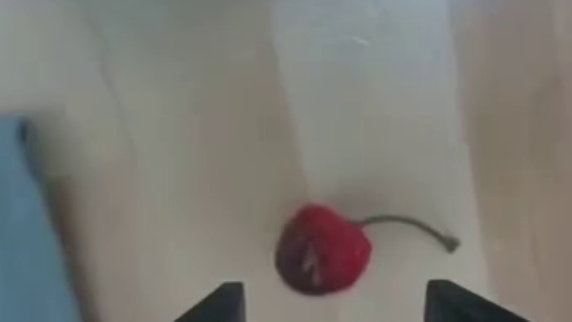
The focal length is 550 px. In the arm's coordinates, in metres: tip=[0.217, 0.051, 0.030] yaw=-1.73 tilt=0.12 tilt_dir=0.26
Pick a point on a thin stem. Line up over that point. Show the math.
Thin stem: at (381, 219)
Going straight down, the gripper lands at: (331, 237)
Gap right in the picture: about 0.014 m
Gap up in the picture: about 0.003 m
Picture right, in the arm's axes = (cos(yaw), sin(yaw)) = (cos(-1.73), sin(-1.73)) = (-0.159, -0.987)
Picture up, in the arm's axes = (-sin(yaw), cos(yaw)) = (0.987, -0.159)
Move = gap right * picture right + gap up * picture up = 0.014 * (-0.159, -0.987) + 0.003 * (0.987, -0.159) = (0.001, -0.014) m
New position = tip + move = (0.217, 0.051) + (0.001, -0.014) = (0.218, 0.037) m
Distance to move = sqrt(0.001^2 + (-0.014)^2) = 0.014 m
Lined up already (within 0.02 m)? 0.014 < 0.02, so yes
